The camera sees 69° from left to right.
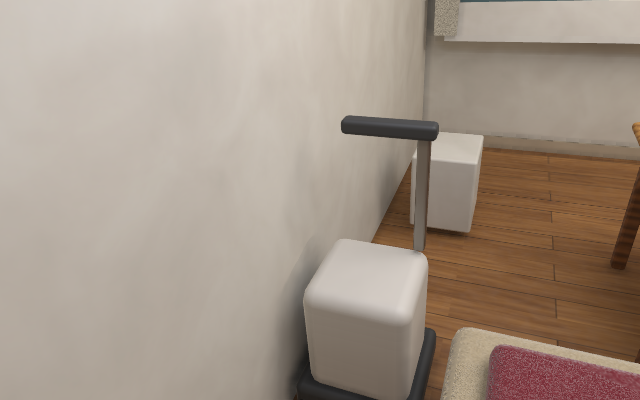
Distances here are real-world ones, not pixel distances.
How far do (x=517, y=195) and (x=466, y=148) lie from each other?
2.325 feet

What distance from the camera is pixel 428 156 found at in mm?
1430

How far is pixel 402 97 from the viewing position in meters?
2.884

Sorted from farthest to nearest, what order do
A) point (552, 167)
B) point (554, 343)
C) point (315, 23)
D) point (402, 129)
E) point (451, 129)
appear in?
1. point (451, 129)
2. point (552, 167)
3. point (554, 343)
4. point (315, 23)
5. point (402, 129)

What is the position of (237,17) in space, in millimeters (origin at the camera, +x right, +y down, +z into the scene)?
(-192, -425, 1090)

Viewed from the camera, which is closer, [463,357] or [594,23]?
[463,357]

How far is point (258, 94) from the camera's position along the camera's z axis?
1.228m

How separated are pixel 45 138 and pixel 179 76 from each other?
320mm

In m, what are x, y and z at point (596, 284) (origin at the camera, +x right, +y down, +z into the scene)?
(1.305, 0.399, 2.205)

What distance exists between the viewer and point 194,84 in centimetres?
97.5

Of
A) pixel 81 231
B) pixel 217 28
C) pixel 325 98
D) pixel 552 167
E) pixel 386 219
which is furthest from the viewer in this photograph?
pixel 552 167

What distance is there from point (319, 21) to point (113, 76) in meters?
0.919

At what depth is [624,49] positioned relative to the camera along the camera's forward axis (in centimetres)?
295.3

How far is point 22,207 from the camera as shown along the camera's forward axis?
2.149ft

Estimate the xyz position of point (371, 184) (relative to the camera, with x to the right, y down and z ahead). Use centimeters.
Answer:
(27.1, -8.1, 245.7)

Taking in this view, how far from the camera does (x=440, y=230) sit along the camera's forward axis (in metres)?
2.668

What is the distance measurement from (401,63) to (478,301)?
141.5 centimetres

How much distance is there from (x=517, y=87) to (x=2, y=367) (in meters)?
3.377

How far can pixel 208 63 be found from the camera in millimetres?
1010

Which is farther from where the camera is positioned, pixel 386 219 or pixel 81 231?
pixel 386 219

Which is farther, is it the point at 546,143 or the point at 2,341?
the point at 546,143

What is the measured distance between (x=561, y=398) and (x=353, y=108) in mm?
1294

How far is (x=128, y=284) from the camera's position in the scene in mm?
871
